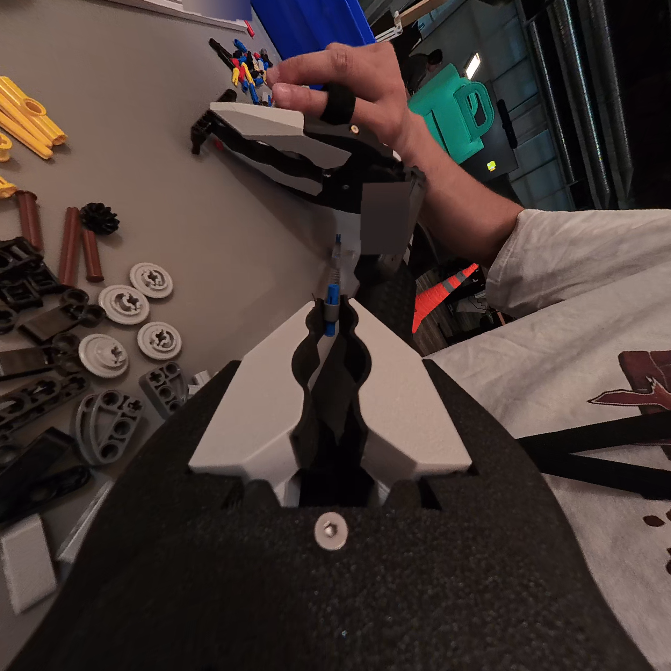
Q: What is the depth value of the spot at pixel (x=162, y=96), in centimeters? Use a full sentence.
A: From the viewpoint of this photo, the spot at pixel (x=162, y=96) is 19.0 centimeters away.
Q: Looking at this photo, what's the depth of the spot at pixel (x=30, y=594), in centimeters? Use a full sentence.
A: The camera is separated from the spot at pixel (x=30, y=594) by 7.9 centimeters.
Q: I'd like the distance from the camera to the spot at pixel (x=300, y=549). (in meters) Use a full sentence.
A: Looking through the camera, the spot at pixel (x=300, y=549) is about 0.047 meters away.
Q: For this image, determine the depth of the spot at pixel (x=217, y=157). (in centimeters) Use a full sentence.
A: Seen from the camera, the spot at pixel (x=217, y=157) lies at a depth of 21.4 centimeters.
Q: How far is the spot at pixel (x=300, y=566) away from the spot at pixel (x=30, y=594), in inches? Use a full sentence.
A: The spot at pixel (x=30, y=594) lies at a distance from the spot at pixel (x=300, y=566) of about 3.7 inches.
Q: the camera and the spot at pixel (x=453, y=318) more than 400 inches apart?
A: No
